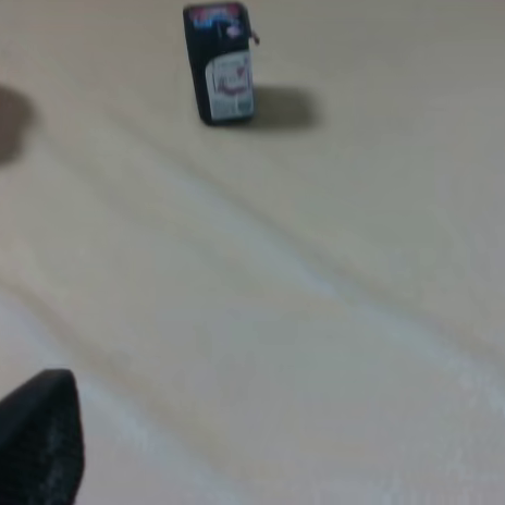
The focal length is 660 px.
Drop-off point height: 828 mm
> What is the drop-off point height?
The drop-off point height is 828 mm.
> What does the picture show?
A blurry view of a pale, creased surface with a small dark package with a white label near the top and a dark shape at the lower left edge.
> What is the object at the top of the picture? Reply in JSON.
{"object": "small dark package with a white label"}
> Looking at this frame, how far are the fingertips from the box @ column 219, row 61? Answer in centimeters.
36.8cm
